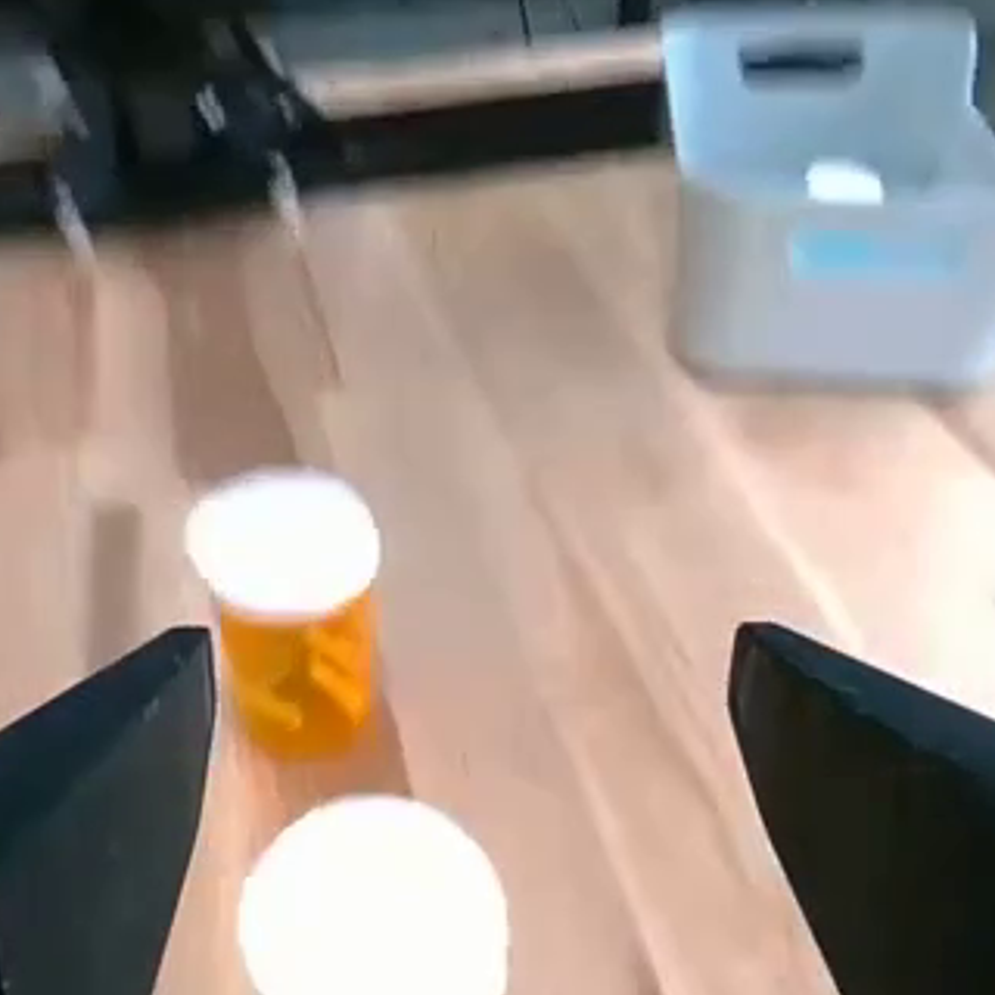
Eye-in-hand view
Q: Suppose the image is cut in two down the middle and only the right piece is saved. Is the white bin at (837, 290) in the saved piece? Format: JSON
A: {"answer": "yes"}
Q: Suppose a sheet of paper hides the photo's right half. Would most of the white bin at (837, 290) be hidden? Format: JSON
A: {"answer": "yes"}
